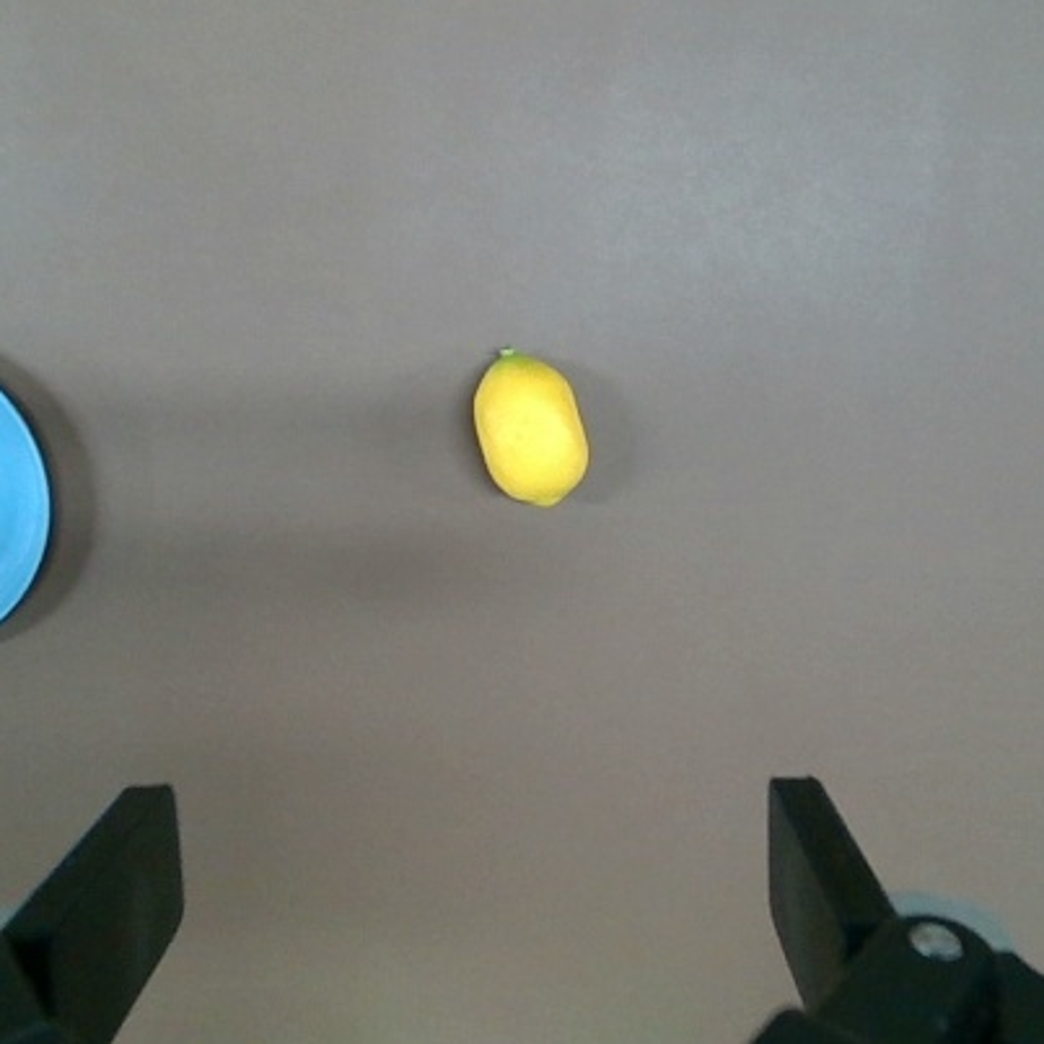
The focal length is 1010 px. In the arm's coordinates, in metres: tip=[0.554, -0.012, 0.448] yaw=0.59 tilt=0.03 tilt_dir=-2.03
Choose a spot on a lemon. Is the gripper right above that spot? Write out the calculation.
Lemon: at (527, 418)
Spot straight below the gripper: (537, 443)
Error right in the image ≈ -0.005 m
Error up in the image ≈ 0.014 m
Image right, in the arm's axes = (cos(yaw), sin(yaw)) = (cos(0.59), sin(0.59)) = (0.831, 0.556)
Image up, in the arm's axes = (-sin(yaw), cos(yaw)) = (-0.556, 0.831)
Move = error right × image right + error up × image up = -0.005 × (0.831, 0.556) + 0.014 × (-0.556, 0.831) = (-0.012, 0.009) m
New position = tip + move = (0.554, -0.012) + (-0.012, 0.009) = (0.542, -0.003) m
Distance to move = √((-0.012)² + 0.009²) = 0.015 m
Lined up (within 0.02 m)? 0.015 < 0.02, so yes
